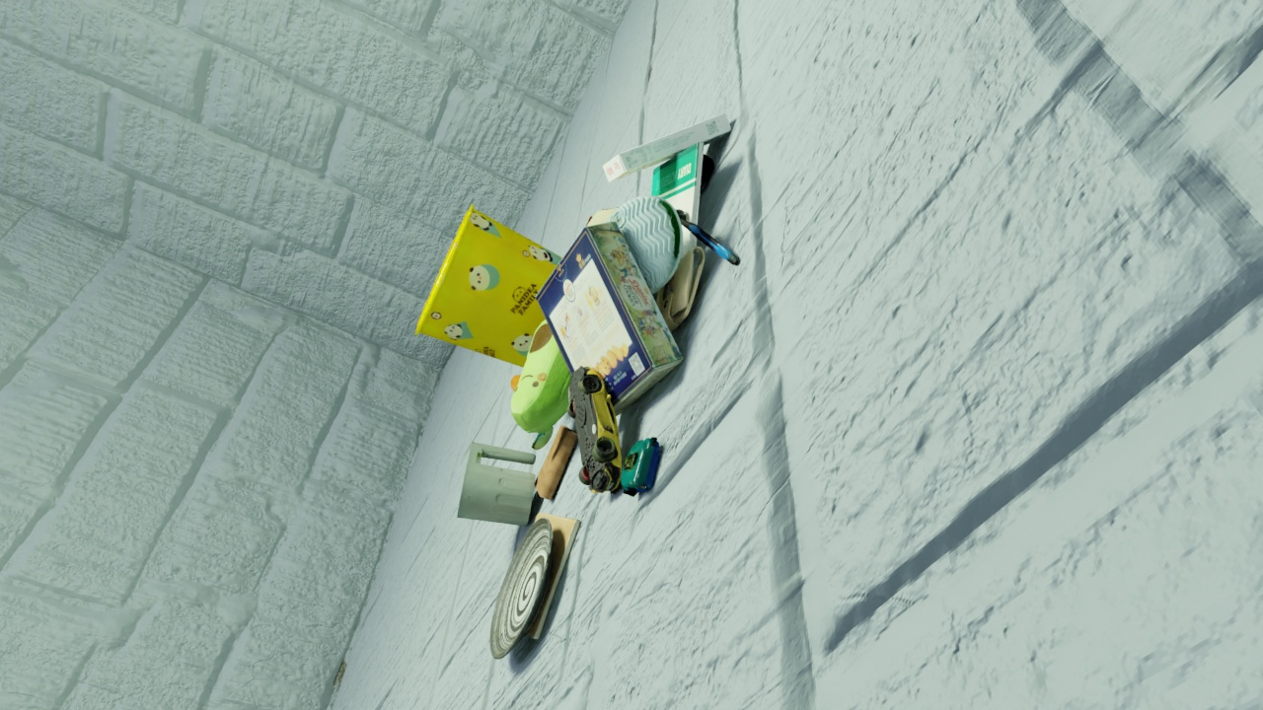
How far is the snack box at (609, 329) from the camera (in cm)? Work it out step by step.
Endpoints: (569, 248), (642, 395)
Physical size ≈ 19.0 cm
Size in the image = √((642 − 569)² + (395 − 248)²) = 164 px
Focal length ≈ 910 px
Depth = focal length × physical size / size in the image = 910 × 19.0 / 164 = 105.4 cm
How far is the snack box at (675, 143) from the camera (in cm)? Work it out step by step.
Endpoints: (604, 172), (731, 123)
Physical size ≈ 17.8 cm
Size in the image = √((731 − 604)² + (172 − 123)²) = 136 px
Depth = focal length × physical size / size in the image = 910 × 17.8 / 136 = 119.1 cm
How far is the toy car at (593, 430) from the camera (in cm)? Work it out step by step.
Endpoints: (584, 367), (606, 492)
Physical size ≈ 14.4 cm
Size in the image = √((606 − 584)² + (492 − 367)²) = 127 px
Depth = focal length × physical size / size in the image = 910 × 14.4 / 127 = 103.2 cm
